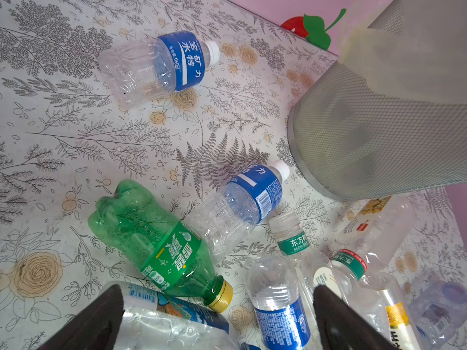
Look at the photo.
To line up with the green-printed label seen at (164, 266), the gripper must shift left.
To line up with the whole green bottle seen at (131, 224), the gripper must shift left.
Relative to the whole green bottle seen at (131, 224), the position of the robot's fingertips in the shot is lower.
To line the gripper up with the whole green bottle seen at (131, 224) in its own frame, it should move 8.0 centimetres to the left and 2.5 centimetres down.
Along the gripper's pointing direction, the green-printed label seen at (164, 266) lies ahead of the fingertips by 6.8 centimetres.
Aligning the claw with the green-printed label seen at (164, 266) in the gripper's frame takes 4.9 centimetres to the left and 5.6 centimetres down.
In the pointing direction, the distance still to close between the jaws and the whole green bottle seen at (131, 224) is 8.7 centimetres.
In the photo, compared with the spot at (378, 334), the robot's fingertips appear higher.
